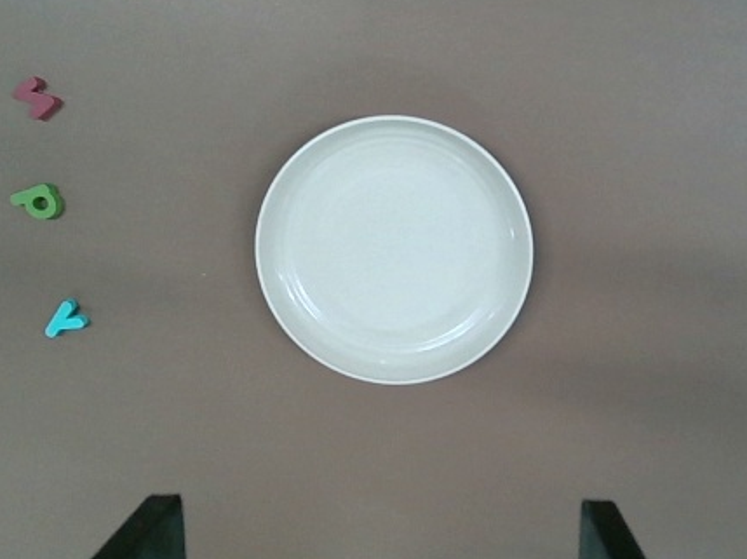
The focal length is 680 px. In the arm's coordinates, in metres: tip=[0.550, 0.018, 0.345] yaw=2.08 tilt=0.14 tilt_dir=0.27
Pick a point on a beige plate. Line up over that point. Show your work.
Beige plate: at (396, 246)
Spot straight below the gripper: (428, 232)
Gap right in the picture ≈ -0.024 m
Gap up in the picture ≈ -0.011 m
Picture right, in the arm's axes = (cos(yaw), sin(yaw)) = (cos(2.08), sin(2.08)) = (-0.487, 0.873)
Picture up, in the arm's axes = (-sin(yaw), cos(yaw)) = (-0.873, -0.487)
Move = gap right · picture right + gap up · picture up = -0.024 · (-0.487, 0.873) + (-0.011) · (-0.873, -0.487) = (0.021, -0.016) m
New position = tip + move = (0.550, 0.018) + (0.021, -0.016) = (0.571, 0.002) m
Distance to move = √(0.021² + (-0.016)²) = 0.026 m
Lined up already (within 0.02 m)? 0.026 ≥ 0.02, so no
